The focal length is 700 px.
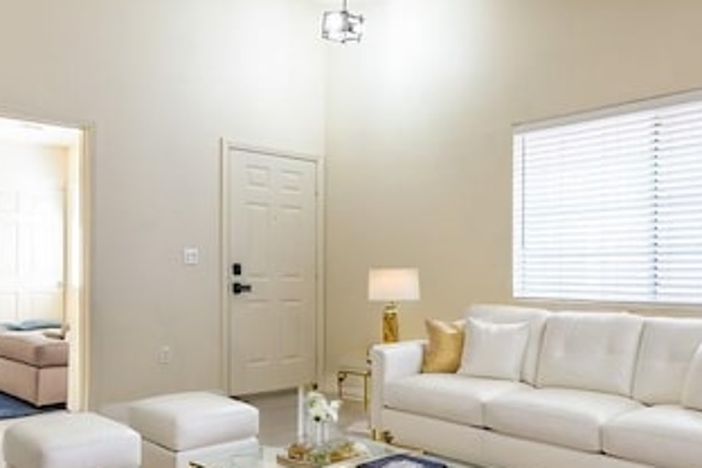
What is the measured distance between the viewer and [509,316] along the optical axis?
436cm

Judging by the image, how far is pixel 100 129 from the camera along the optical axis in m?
4.95

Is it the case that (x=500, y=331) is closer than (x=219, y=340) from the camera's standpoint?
Yes

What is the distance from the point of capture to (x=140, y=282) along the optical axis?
5.10 metres

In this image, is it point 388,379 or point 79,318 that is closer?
point 388,379

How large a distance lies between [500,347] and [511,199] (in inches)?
52.5

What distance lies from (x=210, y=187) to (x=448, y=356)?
239 centimetres

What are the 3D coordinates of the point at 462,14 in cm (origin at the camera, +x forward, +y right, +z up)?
(537, 83, 162)

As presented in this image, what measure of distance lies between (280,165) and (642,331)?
131 inches

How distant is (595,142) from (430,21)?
1.67 metres

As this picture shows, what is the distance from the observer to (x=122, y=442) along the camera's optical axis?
3.02m

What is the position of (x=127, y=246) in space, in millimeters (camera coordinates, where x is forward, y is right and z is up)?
(5037, -1602, -98)

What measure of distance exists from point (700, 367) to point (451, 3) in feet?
10.9

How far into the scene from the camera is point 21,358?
5.57 metres

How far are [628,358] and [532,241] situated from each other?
145cm

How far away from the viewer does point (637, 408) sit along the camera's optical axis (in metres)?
3.36

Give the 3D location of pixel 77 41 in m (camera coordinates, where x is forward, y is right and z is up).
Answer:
(4.86, -1.85, 1.29)

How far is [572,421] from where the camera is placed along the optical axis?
3239 millimetres

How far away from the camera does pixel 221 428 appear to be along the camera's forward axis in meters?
3.39

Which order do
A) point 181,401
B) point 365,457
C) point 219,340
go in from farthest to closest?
point 219,340 → point 181,401 → point 365,457

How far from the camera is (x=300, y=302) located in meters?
6.19

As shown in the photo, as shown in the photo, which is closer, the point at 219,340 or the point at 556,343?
the point at 556,343

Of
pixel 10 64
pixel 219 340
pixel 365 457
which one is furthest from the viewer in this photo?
pixel 219 340
